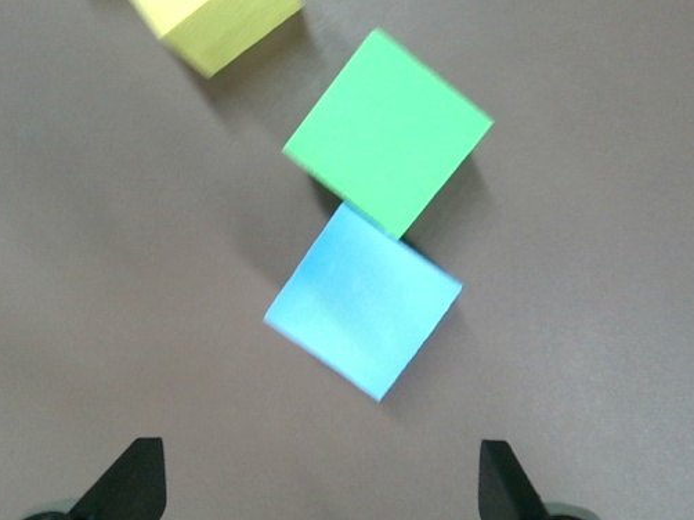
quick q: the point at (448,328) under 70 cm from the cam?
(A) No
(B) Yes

(B)

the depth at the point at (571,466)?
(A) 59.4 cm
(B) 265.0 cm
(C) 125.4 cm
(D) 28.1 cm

(D)

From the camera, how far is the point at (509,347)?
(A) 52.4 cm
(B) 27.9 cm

(B)

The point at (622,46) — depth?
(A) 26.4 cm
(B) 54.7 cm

(A)

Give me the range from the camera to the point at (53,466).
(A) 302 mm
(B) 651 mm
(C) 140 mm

(A)

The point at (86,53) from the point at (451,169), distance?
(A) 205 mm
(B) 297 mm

(A)

